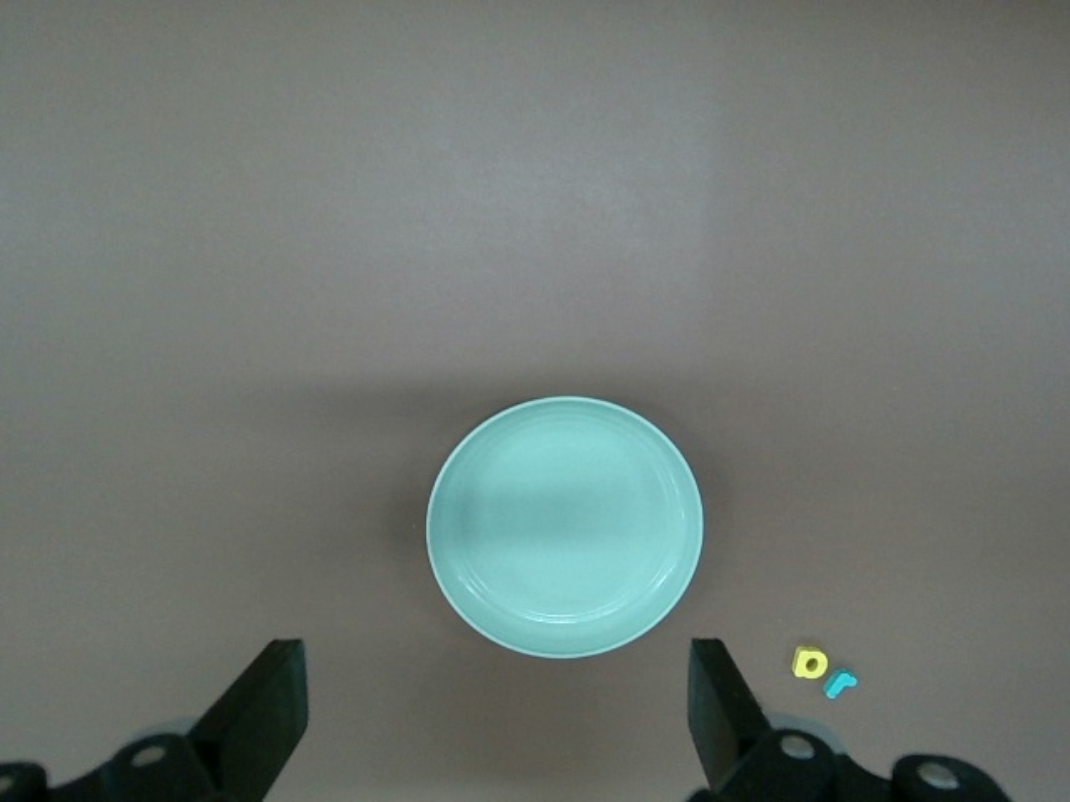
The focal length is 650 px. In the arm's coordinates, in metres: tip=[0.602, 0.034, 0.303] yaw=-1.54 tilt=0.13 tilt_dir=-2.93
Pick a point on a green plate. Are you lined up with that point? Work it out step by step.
Green plate: pixel (565, 525)
Spot straight below the gripper: (514, 410)
Offset right in the image ≈ 0.035 m
Offset up in the image ≈ -0.094 m
Image right, in the arm's axes = (cos(yaw), sin(yaw)) = (cos(-1.54), sin(-1.54)) = (0.031, -1.000)
Image up, in the arm's axes = (-sin(yaw), cos(yaw)) = (1.000, 0.031)
Move = offset right · image right + offset up · image up = 0.035 · (0.031, -1.000) + (-0.094) · (1.000, 0.031) = (-0.093, -0.038) m
Target = tip + move = (0.602, 0.034) + (-0.093, -0.038) = (0.509, -0.004) m
Length of the move = √((-0.093)² + (-0.038)²) = 0.100 m
Lined up (within 0.02 m)? 0.100 ≥ 0.02, so no
